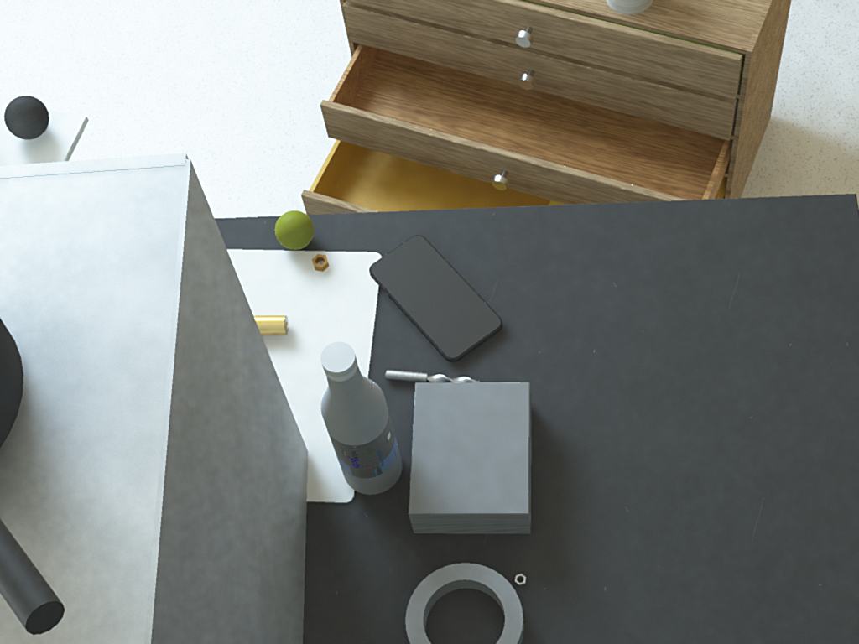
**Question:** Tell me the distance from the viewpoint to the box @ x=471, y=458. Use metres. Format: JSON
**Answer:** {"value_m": 1.37}

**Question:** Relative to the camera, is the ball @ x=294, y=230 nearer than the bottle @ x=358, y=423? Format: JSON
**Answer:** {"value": false}

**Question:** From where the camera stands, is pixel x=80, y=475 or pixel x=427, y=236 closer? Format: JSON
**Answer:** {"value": "pixel x=80, y=475"}

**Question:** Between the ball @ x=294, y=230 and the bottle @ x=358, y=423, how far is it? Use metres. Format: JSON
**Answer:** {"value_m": 0.32}

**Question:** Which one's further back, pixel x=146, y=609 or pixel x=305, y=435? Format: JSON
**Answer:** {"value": "pixel x=305, y=435"}

